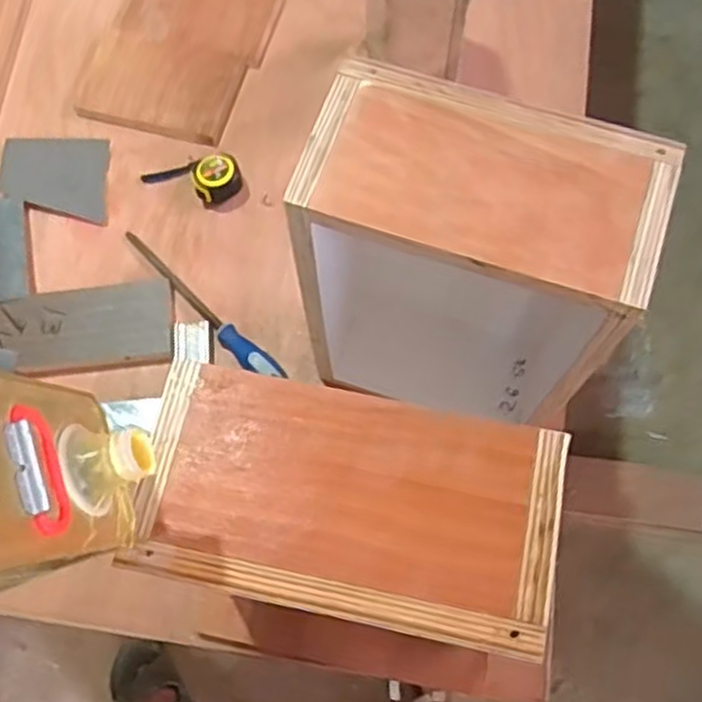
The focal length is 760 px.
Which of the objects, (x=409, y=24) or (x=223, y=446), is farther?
(x=409, y=24)

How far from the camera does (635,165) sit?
0.539 m

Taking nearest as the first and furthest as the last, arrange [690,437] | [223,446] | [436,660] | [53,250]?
[223,446]
[436,660]
[53,250]
[690,437]

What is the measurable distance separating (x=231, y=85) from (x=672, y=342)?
93.2 cm

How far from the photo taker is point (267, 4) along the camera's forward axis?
1.099m

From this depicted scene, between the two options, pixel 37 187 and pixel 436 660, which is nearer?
pixel 436 660

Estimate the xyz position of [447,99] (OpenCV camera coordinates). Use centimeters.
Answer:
(7.1, -18.5, 56.3)

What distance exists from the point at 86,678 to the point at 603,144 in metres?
1.142

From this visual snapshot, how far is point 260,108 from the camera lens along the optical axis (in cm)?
104.6

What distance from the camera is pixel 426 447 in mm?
484

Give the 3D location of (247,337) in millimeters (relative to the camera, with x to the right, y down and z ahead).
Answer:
(-128, -16, 942)

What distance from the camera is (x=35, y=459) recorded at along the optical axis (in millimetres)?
343

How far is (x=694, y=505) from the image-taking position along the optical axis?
4.168 ft

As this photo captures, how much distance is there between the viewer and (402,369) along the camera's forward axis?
35.76 inches

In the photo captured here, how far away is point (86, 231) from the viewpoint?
3.282 feet

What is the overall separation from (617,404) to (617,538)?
239mm

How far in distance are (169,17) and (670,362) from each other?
1.051 metres

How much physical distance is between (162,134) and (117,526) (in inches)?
28.86

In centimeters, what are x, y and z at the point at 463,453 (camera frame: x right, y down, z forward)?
(7.1, 6.5, 47.9)

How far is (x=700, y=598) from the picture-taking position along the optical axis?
48.36 inches

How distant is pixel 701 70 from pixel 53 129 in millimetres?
1315

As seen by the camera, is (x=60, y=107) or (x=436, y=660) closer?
(x=436, y=660)

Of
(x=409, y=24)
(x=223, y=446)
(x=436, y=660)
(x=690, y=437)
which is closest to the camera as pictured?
(x=223, y=446)
